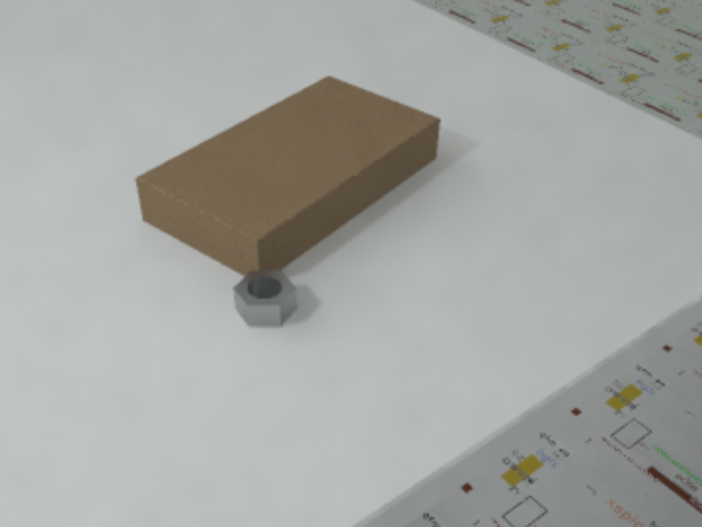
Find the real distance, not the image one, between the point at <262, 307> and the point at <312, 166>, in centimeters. approx. 13 cm
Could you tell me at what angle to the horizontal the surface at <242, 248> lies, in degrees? approx. 90 degrees
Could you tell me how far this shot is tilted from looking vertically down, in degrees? approx. 52 degrees
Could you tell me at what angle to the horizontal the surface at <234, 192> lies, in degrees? approx. 0 degrees
